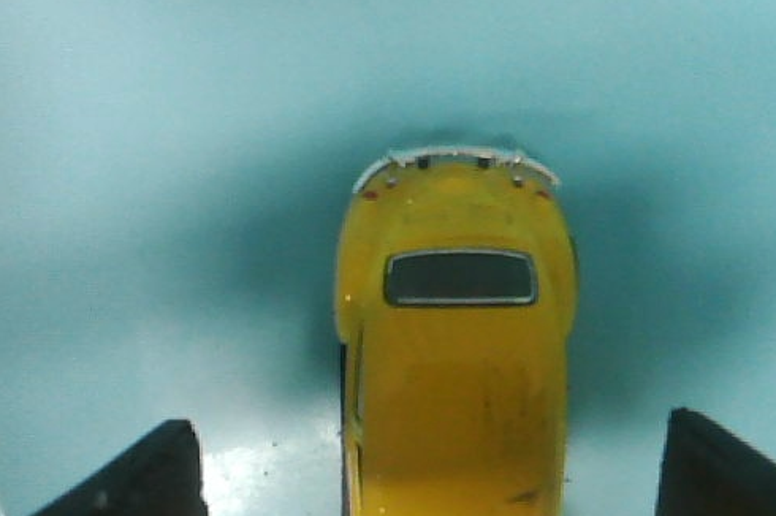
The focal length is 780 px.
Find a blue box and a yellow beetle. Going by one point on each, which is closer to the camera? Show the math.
Blue box: at (159, 132), depth: about 15.4 cm
Yellow beetle: at (452, 432), depth: about 12.2 cm
Depths: 12.2 < 15.4
Answer: yellow beetle
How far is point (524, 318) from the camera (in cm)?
12.3
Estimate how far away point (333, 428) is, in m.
0.164
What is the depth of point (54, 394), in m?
0.162
